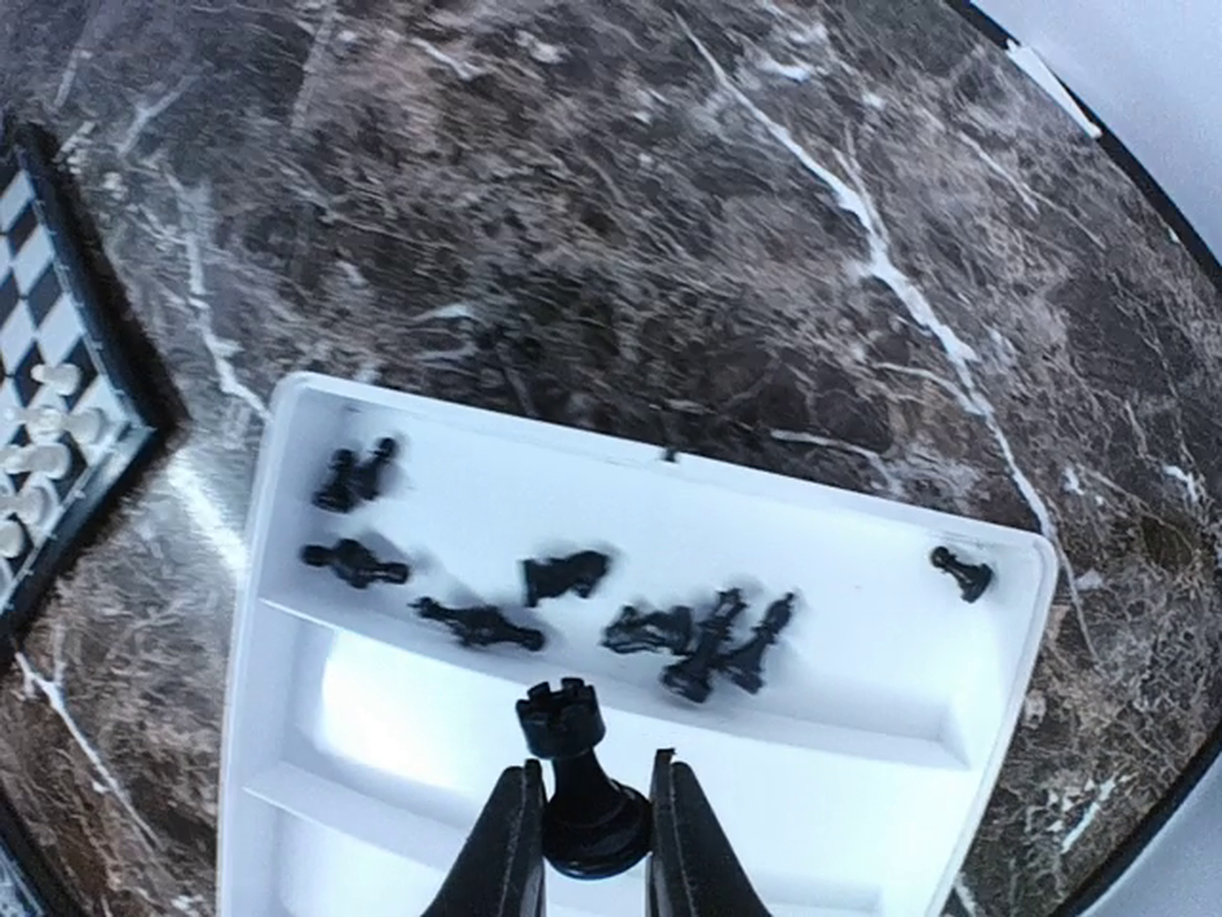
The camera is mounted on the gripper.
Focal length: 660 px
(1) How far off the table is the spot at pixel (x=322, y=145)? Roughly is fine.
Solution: 0 centimetres
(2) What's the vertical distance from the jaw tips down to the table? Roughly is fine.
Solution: 14 centimetres
